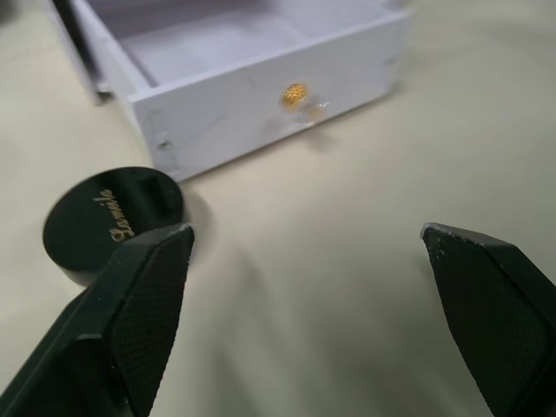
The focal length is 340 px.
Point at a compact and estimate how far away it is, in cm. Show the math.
Pixel: (111, 222)
Endpoints: (47, 252), (170, 179)
Apparent size = √((170 − 47)² + (252 − 179)²) = 143 px
Actual size ≈ 5.5 cm
Distance from the camera = focal length × actual size ÷ apparent size = 340 × 5.5 ÷ 143 = 13.1 cm
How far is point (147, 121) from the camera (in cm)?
14.6
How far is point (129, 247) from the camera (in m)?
0.073
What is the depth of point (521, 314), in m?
0.062
